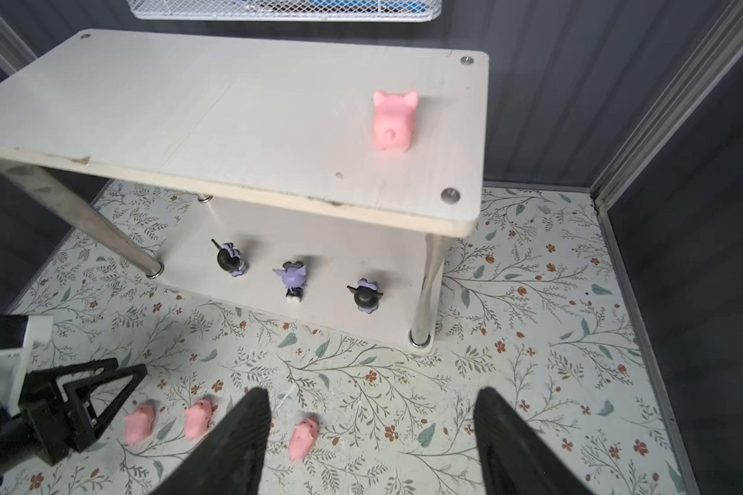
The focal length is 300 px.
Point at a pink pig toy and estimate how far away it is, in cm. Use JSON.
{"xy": [198, 413], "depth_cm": 42.9}
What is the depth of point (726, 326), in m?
0.383
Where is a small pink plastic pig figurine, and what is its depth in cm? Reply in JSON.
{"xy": [395, 116], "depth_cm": 20.1}
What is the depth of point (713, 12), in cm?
39.3
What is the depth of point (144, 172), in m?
0.229
